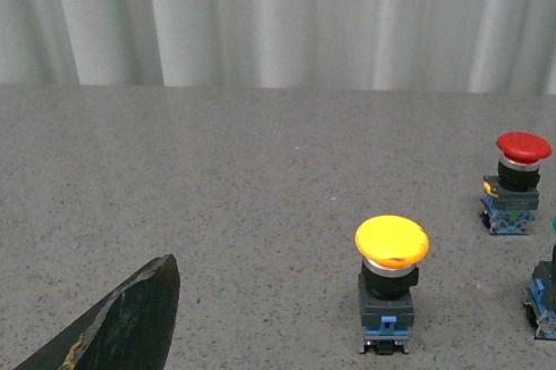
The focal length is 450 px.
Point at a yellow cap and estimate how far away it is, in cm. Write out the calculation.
Pixel: (393, 242)
Endpoints: (355, 242), (428, 242)
Apparent size = 428 - 355 = 73 px
Real size ≈ 3.8 cm
Depth = focal length · real size / apparent size = 450 · 3.8 / 73 = 23.4 cm
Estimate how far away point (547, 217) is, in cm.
38.3
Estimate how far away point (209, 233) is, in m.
0.36
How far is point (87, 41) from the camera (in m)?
0.64
